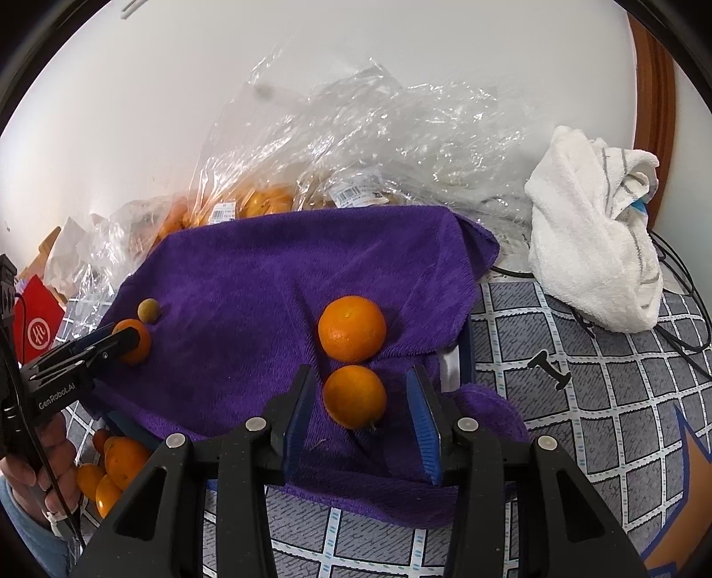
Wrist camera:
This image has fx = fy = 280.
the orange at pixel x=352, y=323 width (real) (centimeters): 4
